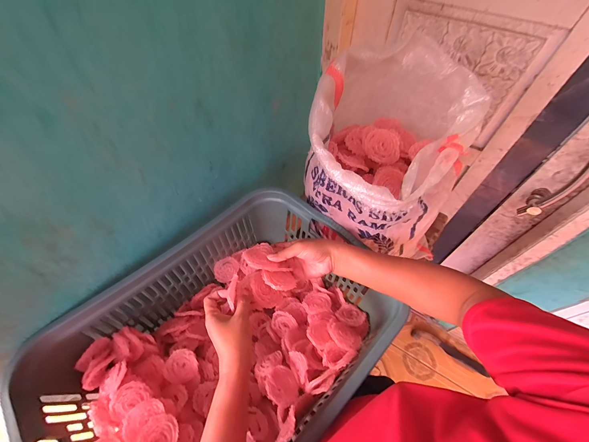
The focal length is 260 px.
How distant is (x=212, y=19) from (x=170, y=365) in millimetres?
633

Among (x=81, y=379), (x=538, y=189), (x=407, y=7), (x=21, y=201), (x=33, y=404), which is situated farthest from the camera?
(x=538, y=189)

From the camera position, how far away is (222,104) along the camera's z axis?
53.9 cm

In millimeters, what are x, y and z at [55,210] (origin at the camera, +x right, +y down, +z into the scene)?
(-337, -14, 364)

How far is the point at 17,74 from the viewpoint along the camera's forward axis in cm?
27.3

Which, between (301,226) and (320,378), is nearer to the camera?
(320,378)

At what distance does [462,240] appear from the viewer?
1047 millimetres

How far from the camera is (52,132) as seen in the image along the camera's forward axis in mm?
322

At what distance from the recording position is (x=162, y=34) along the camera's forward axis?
0.38 m

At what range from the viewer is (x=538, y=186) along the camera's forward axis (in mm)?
744

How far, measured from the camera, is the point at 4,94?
27.1cm

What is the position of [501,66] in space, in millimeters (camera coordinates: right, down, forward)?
(492, -365, 612)

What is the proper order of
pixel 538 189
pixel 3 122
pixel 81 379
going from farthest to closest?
pixel 538 189
pixel 81 379
pixel 3 122

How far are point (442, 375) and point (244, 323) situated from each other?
134.7cm

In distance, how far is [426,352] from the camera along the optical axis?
132.9 centimetres

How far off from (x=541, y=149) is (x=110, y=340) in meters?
1.13

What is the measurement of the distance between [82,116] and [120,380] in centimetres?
42.7

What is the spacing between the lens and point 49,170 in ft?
1.11

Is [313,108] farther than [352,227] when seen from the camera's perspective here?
No

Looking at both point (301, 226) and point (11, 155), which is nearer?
point (11, 155)

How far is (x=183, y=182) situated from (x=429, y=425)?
0.55 metres

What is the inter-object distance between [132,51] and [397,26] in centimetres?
64.5

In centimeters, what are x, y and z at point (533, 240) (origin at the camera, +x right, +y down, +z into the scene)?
(72.5, 6.0, 78.3)
